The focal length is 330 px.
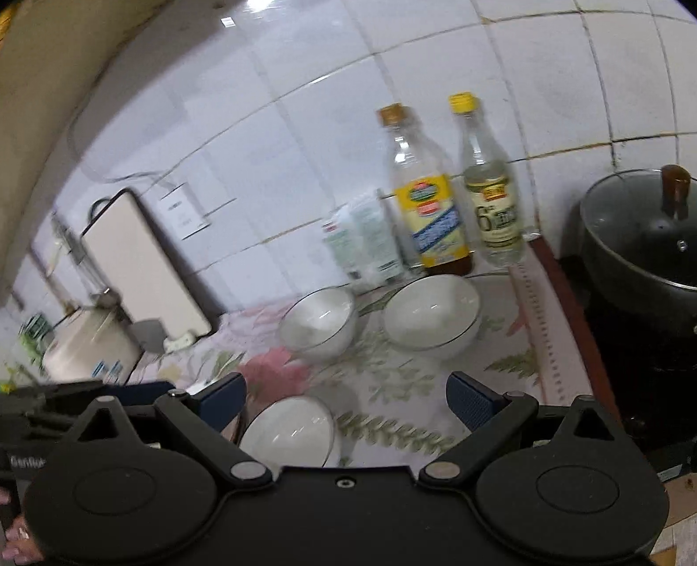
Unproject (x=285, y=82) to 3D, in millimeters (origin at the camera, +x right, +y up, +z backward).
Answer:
(-84, 277, -387)

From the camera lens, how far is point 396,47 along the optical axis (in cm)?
33.8

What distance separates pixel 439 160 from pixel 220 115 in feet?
1.07

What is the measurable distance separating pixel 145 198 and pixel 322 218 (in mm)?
356

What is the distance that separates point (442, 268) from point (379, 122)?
0.22 m

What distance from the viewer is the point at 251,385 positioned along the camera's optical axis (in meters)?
0.48

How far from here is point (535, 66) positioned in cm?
30.8

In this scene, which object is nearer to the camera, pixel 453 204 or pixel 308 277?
pixel 453 204

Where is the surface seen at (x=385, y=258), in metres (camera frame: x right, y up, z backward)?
(0.056, 0.037, -0.492)

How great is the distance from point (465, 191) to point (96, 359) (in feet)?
2.82

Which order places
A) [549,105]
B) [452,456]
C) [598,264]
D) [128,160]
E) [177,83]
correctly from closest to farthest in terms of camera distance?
[452,456], [598,264], [549,105], [177,83], [128,160]

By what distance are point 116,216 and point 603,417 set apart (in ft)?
2.46

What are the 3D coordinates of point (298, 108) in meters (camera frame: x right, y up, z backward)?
(-0.068, 0.244, -0.410)

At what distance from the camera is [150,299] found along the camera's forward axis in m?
0.65

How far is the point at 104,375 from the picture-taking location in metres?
0.62

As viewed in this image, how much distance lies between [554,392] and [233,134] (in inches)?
21.13

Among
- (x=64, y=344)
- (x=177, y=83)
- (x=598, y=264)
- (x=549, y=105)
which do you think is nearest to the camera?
(x=598, y=264)

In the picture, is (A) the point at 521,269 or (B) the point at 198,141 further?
(B) the point at 198,141

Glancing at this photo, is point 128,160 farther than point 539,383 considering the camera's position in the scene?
Yes

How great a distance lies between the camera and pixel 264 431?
35.4 centimetres

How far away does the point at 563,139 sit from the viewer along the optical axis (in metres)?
0.36

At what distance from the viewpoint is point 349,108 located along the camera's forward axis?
0.40 metres

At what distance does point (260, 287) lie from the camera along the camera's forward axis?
63.6 centimetres
